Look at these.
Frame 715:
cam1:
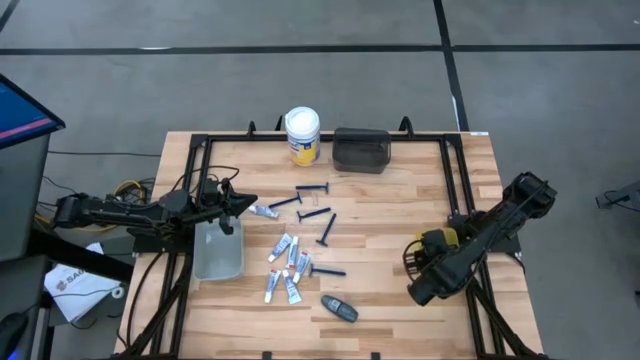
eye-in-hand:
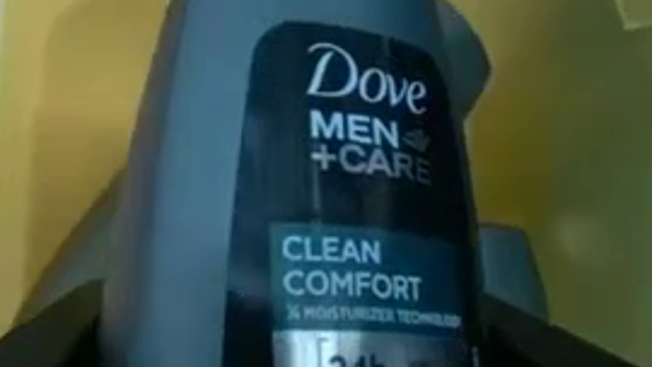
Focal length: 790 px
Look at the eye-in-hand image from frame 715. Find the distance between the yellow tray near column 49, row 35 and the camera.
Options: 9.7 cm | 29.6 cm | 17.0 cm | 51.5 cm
17.0 cm
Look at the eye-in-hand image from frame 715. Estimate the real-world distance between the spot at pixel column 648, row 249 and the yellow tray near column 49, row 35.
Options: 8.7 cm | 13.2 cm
13.2 cm
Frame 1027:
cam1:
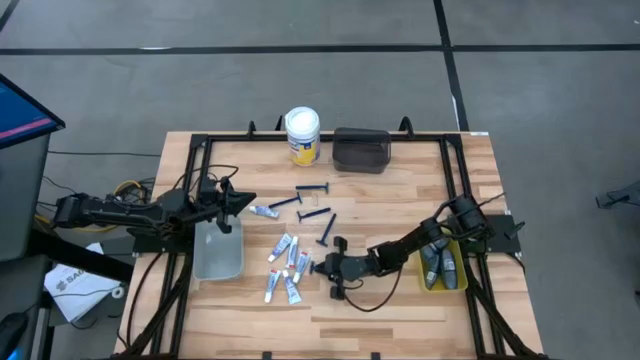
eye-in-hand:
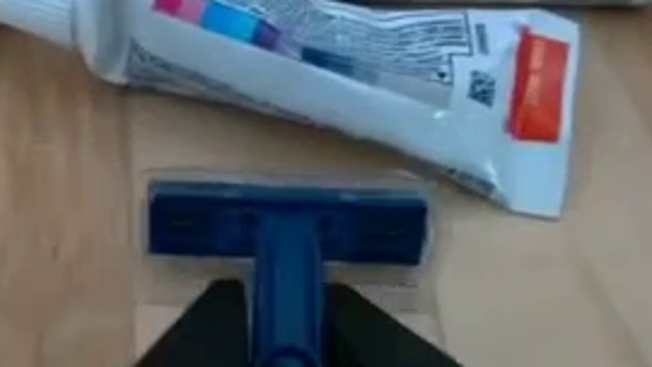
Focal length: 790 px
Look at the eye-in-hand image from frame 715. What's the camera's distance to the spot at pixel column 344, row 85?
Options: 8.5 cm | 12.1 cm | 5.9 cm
8.5 cm
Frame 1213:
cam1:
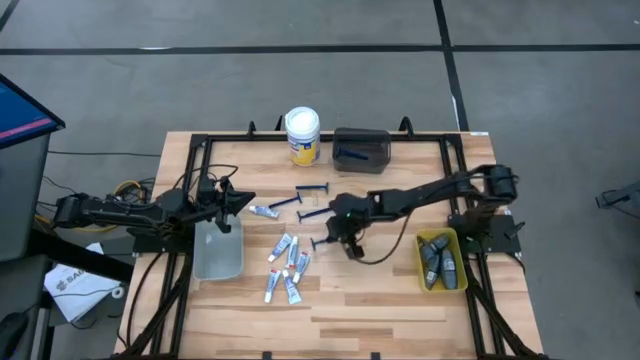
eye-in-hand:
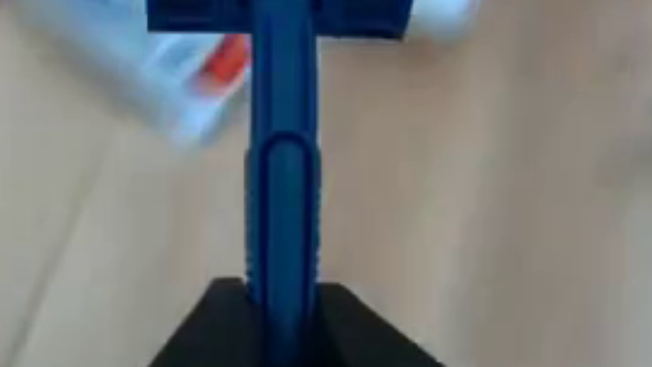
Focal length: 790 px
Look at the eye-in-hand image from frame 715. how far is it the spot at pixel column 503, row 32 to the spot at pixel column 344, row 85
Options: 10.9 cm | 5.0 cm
10.9 cm
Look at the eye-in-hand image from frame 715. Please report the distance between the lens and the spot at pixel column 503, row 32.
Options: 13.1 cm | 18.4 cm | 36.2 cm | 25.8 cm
18.4 cm
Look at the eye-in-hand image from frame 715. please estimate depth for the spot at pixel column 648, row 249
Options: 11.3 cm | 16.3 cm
16.3 cm
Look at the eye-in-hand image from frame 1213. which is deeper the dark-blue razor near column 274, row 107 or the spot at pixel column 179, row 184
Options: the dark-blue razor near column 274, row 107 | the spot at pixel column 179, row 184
the spot at pixel column 179, row 184
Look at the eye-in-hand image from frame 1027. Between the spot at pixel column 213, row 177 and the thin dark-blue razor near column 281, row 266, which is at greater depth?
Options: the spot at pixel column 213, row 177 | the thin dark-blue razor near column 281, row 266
the spot at pixel column 213, row 177
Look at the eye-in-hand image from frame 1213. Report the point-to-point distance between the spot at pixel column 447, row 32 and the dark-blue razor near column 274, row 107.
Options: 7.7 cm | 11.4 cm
11.4 cm
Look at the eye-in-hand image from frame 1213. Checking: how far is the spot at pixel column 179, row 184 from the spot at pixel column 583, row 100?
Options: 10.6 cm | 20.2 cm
10.6 cm
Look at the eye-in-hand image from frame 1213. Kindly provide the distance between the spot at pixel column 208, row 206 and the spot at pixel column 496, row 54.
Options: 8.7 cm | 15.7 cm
8.7 cm
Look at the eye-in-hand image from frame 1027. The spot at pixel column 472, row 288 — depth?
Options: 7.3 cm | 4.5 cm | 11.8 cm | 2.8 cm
11.8 cm
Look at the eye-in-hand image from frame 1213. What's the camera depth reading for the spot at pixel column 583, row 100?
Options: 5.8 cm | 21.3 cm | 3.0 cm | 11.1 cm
21.3 cm
